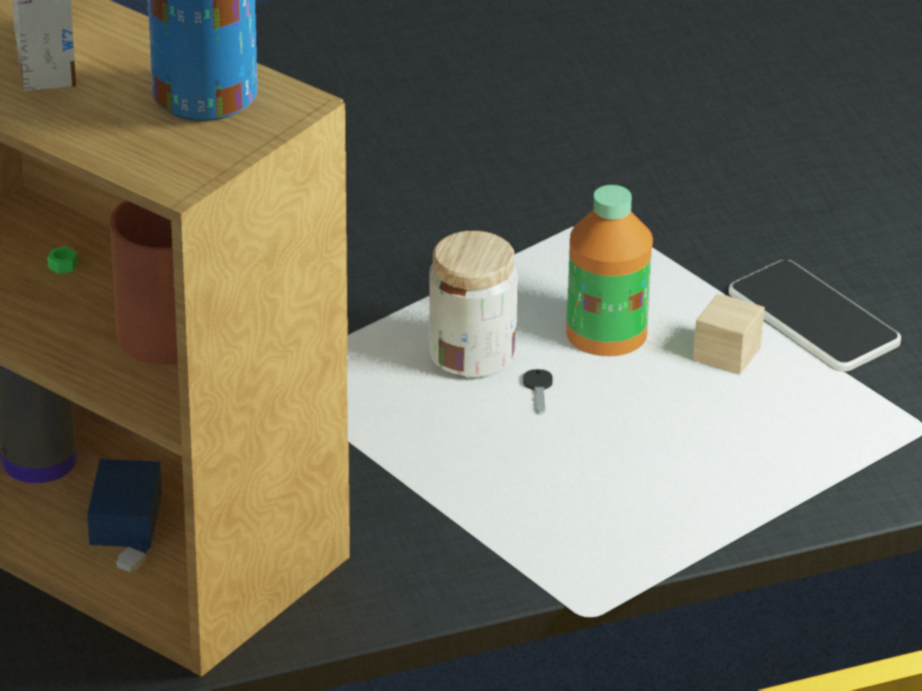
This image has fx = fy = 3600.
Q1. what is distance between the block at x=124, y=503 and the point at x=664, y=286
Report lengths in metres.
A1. My estimate is 0.55 metres.

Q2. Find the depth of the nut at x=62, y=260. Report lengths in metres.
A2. Looks like 2.69 metres.

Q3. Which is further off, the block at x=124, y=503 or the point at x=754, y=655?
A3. The point at x=754, y=655, by depth.

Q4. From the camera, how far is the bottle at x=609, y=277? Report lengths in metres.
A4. 2.92 metres or so.

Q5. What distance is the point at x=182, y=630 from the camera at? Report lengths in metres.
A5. The camera is 2.68 metres from the point at x=182, y=630.

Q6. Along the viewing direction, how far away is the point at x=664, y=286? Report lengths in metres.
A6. Approximately 3.05 metres.

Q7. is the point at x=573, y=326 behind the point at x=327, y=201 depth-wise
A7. Yes.

